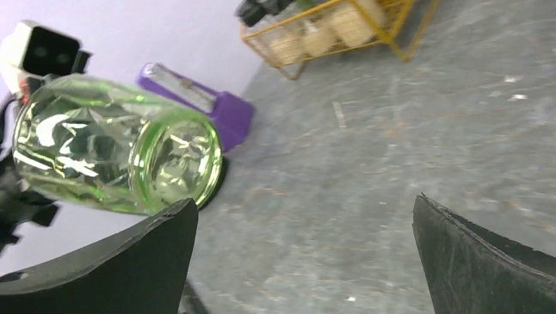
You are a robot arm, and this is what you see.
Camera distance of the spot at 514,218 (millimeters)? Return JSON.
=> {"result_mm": 261}
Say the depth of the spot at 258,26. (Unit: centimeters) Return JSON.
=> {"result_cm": 56.6}
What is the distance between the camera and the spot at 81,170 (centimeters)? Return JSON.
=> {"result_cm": 20.7}
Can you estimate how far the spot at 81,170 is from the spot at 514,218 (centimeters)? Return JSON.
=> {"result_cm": 28.8}
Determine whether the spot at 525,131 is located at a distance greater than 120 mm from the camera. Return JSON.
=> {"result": true}
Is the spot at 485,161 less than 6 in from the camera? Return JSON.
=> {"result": false}
